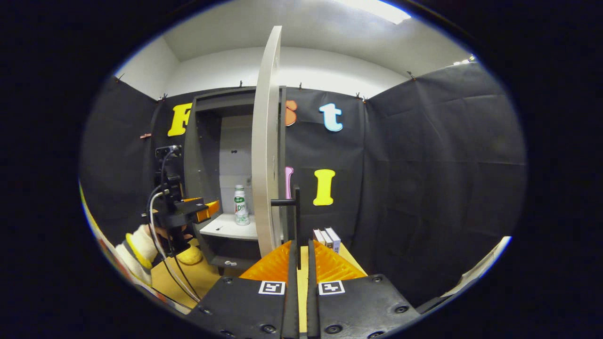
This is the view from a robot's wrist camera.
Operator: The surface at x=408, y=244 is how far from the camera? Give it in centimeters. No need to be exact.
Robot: The depth is 56 cm.
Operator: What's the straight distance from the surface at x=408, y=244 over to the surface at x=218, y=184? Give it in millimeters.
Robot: The distance is about 1030 mm.
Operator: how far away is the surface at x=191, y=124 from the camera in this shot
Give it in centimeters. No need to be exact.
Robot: It's 40 cm away.
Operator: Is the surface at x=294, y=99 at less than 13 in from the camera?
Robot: No
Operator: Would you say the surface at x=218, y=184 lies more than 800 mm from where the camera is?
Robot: No
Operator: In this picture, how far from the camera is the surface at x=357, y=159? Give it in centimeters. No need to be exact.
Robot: I'd say 90 cm.
